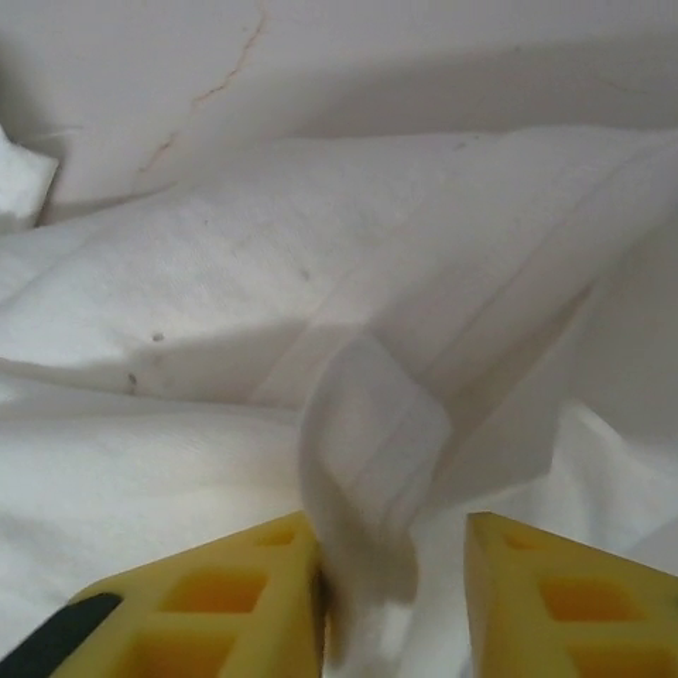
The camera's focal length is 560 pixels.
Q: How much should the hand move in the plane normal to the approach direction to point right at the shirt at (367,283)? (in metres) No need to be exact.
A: Move 0.01 metres to the left and 0.04 metres up.
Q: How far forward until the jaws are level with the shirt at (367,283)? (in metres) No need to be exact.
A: Roughly 0.02 metres ahead of the tips.
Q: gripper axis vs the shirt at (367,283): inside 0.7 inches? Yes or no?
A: no
